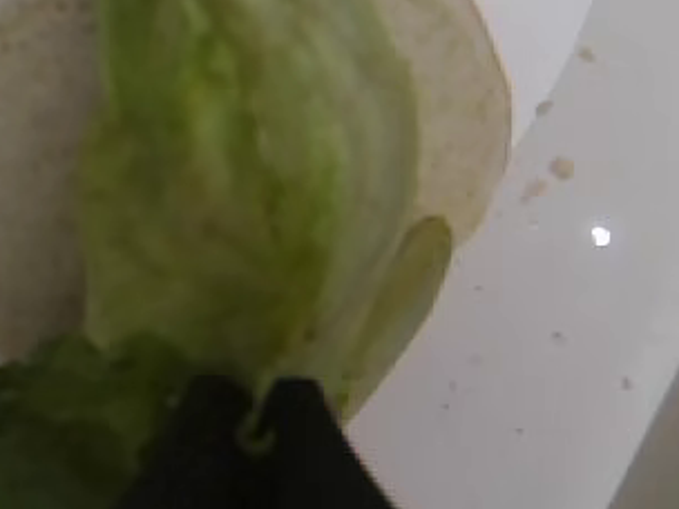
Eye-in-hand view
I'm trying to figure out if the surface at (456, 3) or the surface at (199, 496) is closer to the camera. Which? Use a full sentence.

For the surface at (456, 3) versus the surface at (199, 496), closer to the camera is the surface at (199, 496).

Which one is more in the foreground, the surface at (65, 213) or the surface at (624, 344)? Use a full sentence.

Measured from the camera, the closer of the surface at (65, 213) and the surface at (624, 344) is the surface at (65, 213).

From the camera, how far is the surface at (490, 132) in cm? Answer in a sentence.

The distance from the camera to the surface at (490, 132) comes out to 16.4 centimeters.

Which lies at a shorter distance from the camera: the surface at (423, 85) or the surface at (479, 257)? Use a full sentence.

Comparing how far the surface at (423, 85) and the surface at (479, 257) are from the camera, the nearer is the surface at (423, 85).

